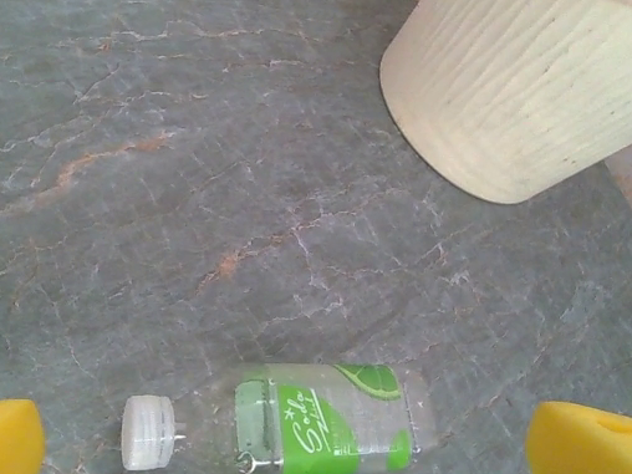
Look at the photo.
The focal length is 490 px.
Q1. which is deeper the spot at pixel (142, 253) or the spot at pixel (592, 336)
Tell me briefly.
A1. I think the spot at pixel (592, 336).

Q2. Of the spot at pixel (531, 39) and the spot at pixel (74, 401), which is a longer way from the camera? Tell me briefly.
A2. The spot at pixel (531, 39) lies farther out.

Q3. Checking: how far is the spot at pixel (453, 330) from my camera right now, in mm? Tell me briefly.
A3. Depth: 386 mm.

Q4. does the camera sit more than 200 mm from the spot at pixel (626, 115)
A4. yes

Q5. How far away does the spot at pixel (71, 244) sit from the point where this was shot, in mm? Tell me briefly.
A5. Its depth is about 269 mm.

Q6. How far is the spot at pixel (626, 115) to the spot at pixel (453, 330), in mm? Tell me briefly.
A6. They're about 205 mm apart.

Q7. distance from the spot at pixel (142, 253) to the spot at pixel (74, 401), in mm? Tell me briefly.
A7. Around 92 mm, point to point.

